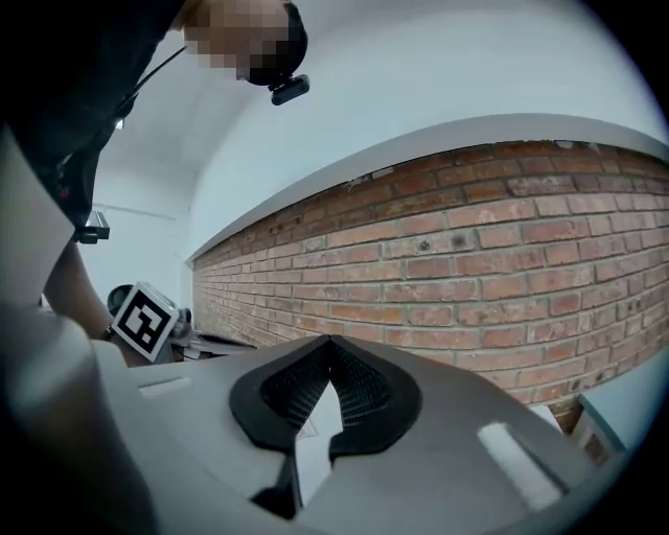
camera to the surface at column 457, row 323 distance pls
0.300 m
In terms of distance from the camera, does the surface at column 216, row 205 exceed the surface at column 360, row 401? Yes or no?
Yes
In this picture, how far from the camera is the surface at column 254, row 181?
0.578 m
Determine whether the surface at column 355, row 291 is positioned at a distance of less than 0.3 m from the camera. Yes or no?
No
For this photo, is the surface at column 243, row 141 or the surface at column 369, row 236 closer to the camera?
The surface at column 369, row 236
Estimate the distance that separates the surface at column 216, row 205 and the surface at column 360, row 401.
1.241 m
